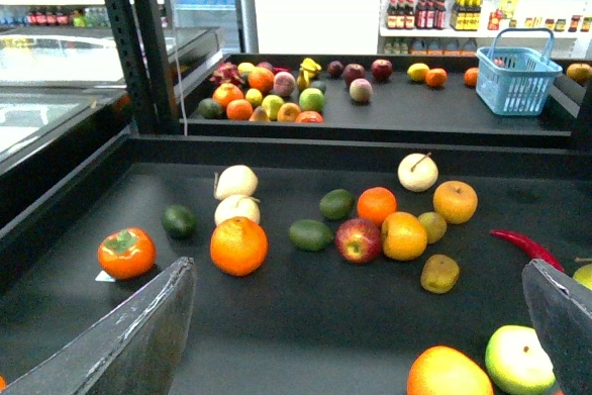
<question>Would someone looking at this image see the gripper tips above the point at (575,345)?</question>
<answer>Yes.</answer>
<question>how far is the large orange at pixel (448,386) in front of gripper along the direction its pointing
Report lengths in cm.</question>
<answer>Approx. 19.2 cm.</answer>
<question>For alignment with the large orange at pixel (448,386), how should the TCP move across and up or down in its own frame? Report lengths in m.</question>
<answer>0.128 m to the right / 0.341 m down.</answer>
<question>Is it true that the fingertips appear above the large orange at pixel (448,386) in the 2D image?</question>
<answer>Yes.</answer>
